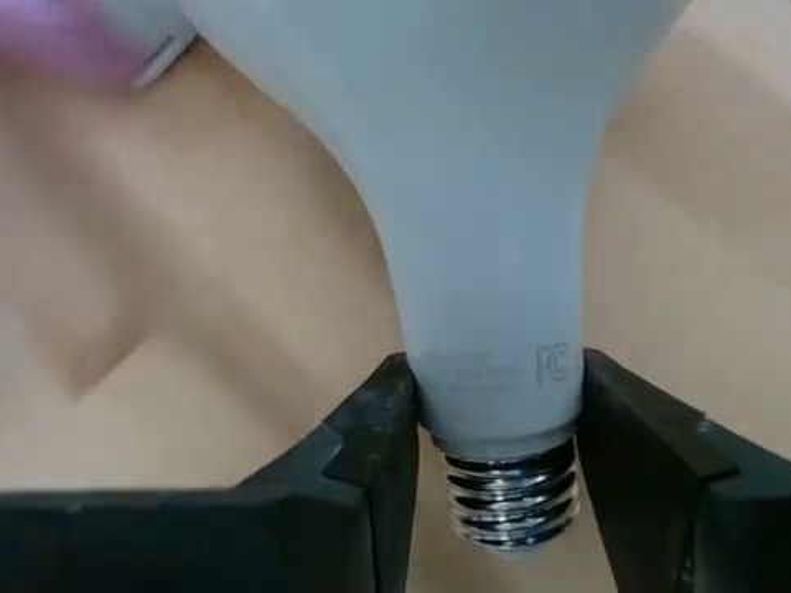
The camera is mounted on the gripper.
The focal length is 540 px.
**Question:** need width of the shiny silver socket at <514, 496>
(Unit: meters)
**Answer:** 0.023

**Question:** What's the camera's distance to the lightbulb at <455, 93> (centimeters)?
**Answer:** 7.5

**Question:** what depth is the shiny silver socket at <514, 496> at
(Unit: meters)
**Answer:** 0.093

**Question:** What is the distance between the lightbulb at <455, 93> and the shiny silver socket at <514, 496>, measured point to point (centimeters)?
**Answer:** 6.6

